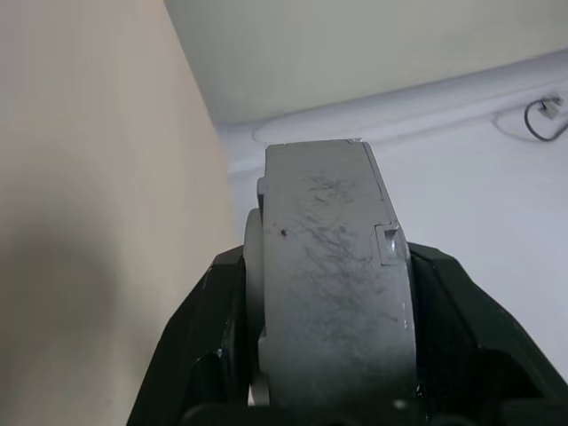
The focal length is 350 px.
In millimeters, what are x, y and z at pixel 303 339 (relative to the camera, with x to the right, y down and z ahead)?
(4, 24, 67)

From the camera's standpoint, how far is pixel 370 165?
9.2 cm

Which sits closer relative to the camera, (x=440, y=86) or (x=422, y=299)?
(x=422, y=299)

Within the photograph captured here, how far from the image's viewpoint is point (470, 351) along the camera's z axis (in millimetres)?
60

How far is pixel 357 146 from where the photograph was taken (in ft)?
0.325

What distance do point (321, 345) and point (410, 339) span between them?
0.017 m

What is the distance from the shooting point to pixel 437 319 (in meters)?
0.069

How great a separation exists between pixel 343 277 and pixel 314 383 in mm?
21

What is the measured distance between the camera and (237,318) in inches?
2.68

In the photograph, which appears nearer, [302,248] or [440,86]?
[302,248]

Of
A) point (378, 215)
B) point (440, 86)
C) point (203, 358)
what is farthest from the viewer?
point (440, 86)

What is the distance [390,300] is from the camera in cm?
6.9

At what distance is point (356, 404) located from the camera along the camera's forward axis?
0.065m

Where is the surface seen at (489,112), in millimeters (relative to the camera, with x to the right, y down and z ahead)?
(464, -232, 794)

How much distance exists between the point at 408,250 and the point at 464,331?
2.4 cm

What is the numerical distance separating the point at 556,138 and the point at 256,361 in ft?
2.983

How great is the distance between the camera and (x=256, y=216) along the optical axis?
0.329 ft

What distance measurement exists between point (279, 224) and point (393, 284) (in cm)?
2.7

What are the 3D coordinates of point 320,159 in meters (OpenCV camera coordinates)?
(0.010, -0.015, 0.095)

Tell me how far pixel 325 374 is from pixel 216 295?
1.01 inches

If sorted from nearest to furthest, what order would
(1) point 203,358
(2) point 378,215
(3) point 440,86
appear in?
(1) point 203,358 < (2) point 378,215 < (3) point 440,86

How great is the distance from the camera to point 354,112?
846 millimetres
